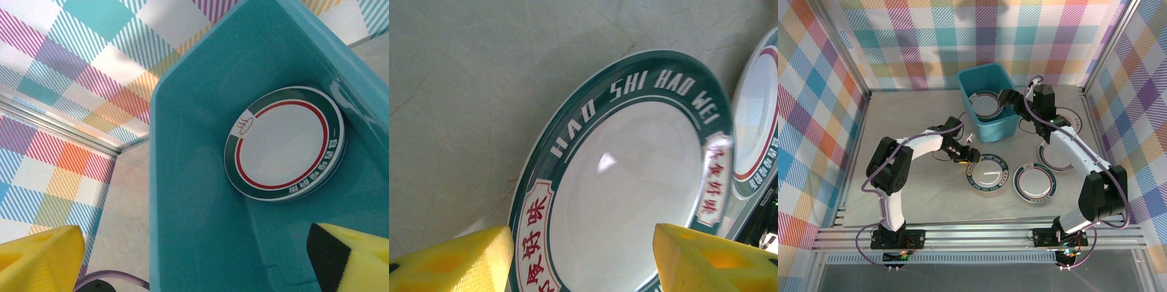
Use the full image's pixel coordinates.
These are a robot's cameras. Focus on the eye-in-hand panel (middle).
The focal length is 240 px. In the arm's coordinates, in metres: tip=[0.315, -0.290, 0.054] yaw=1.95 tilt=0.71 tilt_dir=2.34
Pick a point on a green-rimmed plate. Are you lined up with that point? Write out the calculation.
Green-rimmed plate: pixel (632, 176)
Spot straight below the gripper: (547, 212)
Offset right in the picture ≈ 0.066 m
Offset up in the picture ≈ 0.002 m
Picture right, in the arm's axes = (cos(yaw), sin(yaw)) = (cos(1.95), sin(1.95)) = (-0.370, 0.929)
Picture up, in the arm's axes = (-sin(yaw), cos(yaw)) = (-0.929, -0.370)
Move = offset right × picture right + offset up × picture up = 0.066 × (-0.370, 0.929) + 0.002 × (-0.929, -0.370) = (-0.026, 0.061) m
Goal = tip + move = (0.315, -0.290) + (-0.026, 0.061) = (0.289, -0.229) m
Distance to move = √((-0.026)² + 0.061²) = 0.066 m
Lined up (within 0.02 m)? 0.066 ≥ 0.02, so no
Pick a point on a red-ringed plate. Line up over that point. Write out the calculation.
Red-ringed plate: pixel (760, 121)
Spot straight below the gripper: (547, 212)
Offset right in the picture ≈ 0.292 m
Offset up in the picture ≈ 0.024 m
Picture right, in the arm's axes = (cos(yaw), sin(yaw)) = (cos(1.95), sin(1.95)) = (-0.370, 0.929)
Picture up, in the arm's axes = (-sin(yaw), cos(yaw)) = (-0.929, -0.370)
Move = offset right × picture right + offset up × picture up = 0.292 × (-0.370, 0.929) + 0.024 × (-0.929, -0.370) = (-0.130, 0.262) m
Goal = tip + move = (0.315, -0.290) + (-0.130, 0.262) = (0.185, -0.028) m
Distance to move = √((-0.130)² + 0.262²) = 0.292 m
Lined up before moving (within 0.02 m)? 0.292 ≥ 0.02, so no
